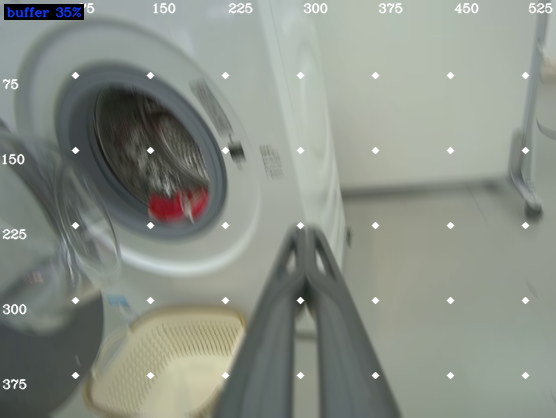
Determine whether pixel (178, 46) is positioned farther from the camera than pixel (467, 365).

No

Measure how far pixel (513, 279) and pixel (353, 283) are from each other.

Around 13.5 inches

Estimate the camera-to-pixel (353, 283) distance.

Around 27.4 inches

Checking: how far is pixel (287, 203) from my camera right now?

Around 16.8 inches

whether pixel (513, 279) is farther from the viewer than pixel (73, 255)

Yes

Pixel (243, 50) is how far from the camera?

Around 13.4 inches

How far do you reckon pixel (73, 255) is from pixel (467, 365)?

Around 24.1 inches

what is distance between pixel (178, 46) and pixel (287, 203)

Around 9.6 inches

